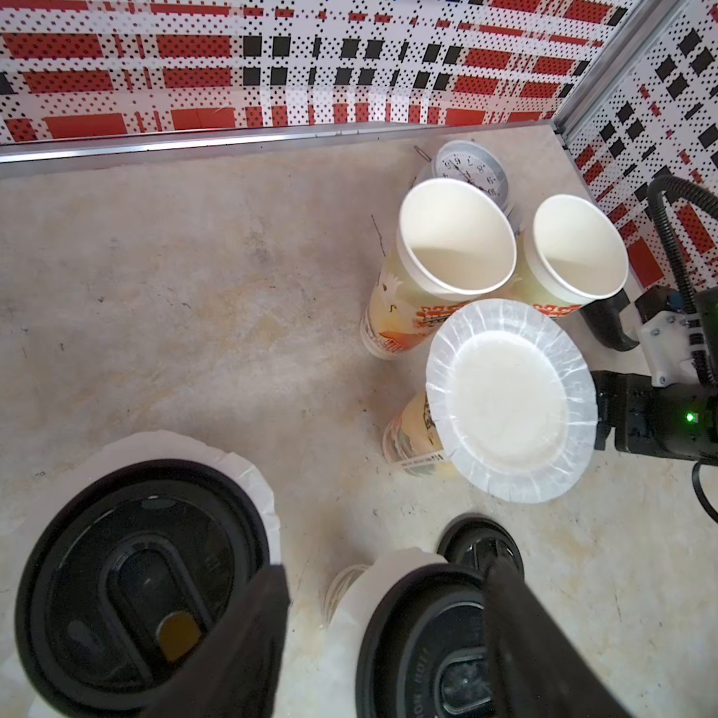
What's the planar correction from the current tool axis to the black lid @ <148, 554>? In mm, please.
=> Move the gripper 91 millimetres to the left and 47 millimetres down.
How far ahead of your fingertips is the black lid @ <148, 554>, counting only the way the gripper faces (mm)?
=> 44 millimetres from the fingertips.
